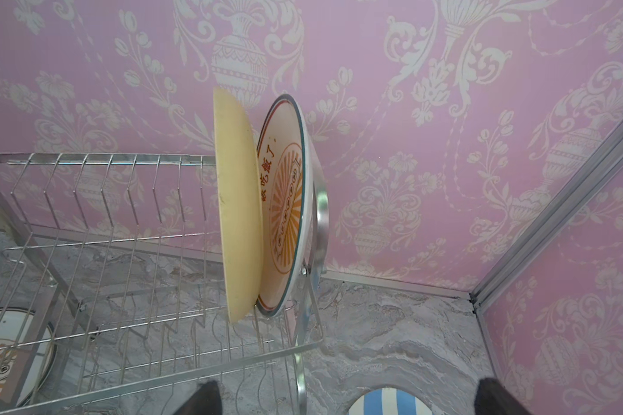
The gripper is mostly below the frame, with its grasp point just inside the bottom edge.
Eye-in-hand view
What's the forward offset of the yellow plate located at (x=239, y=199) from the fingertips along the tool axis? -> ~12.3 centimetres
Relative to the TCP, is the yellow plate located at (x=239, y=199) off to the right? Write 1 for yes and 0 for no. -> 0
